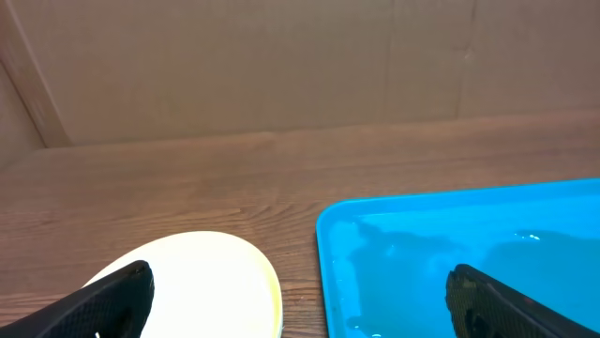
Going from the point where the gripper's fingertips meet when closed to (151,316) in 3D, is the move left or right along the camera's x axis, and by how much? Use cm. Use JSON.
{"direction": "left", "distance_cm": 13.1}

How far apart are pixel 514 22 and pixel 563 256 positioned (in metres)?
0.433

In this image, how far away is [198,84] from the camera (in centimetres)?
56.1

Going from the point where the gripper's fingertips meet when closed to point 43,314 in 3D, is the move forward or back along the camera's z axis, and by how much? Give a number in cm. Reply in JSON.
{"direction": "back", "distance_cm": 3.4}

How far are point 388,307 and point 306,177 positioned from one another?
227 mm

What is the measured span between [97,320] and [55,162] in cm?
63.2

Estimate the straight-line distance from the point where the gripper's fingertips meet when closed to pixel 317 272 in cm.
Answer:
21.5

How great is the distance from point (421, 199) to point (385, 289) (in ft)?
0.442

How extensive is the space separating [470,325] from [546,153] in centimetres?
49.9

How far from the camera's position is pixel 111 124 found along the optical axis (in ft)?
1.952

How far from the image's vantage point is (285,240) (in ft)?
1.117

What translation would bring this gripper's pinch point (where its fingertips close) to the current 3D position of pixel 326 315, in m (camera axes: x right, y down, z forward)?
(0.020, 0.083, 0.147)

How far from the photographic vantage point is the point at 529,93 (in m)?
0.593

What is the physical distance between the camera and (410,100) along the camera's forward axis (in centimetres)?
59.1

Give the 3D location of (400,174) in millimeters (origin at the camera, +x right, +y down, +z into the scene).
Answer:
(142, 6, 439)

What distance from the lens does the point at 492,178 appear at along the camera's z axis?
411mm

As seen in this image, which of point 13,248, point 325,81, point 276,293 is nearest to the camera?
point 276,293

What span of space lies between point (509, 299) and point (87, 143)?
28.93 inches

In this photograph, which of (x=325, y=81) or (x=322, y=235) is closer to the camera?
(x=322, y=235)

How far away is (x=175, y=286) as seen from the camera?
0.951 ft

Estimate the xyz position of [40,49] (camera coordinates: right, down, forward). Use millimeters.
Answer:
(-452, -208, 521)

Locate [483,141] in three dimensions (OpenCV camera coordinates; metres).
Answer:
(0.302, -0.048, 0.505)

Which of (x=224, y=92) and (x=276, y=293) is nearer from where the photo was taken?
(x=276, y=293)

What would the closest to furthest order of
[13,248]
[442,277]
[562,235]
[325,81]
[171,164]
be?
[442,277]
[562,235]
[13,248]
[171,164]
[325,81]

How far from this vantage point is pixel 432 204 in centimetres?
36.4

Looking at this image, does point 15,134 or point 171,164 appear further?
point 15,134

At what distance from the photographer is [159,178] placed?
476 millimetres
